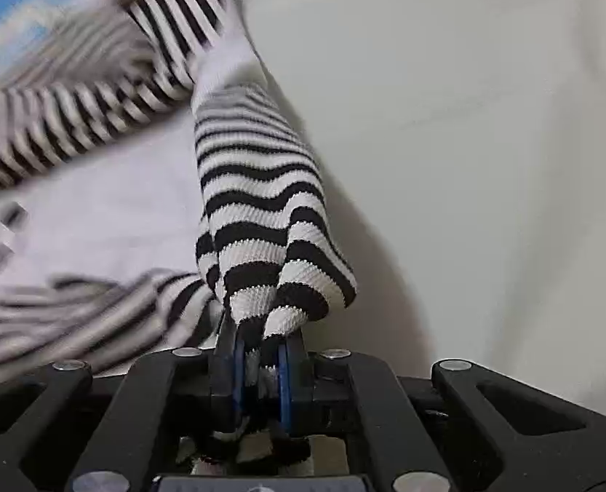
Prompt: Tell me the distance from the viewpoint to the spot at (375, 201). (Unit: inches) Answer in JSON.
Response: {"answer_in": 12.2}

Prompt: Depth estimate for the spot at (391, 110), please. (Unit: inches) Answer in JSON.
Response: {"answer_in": 13.4}

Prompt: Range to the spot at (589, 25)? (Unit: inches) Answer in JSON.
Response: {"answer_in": 12.9}

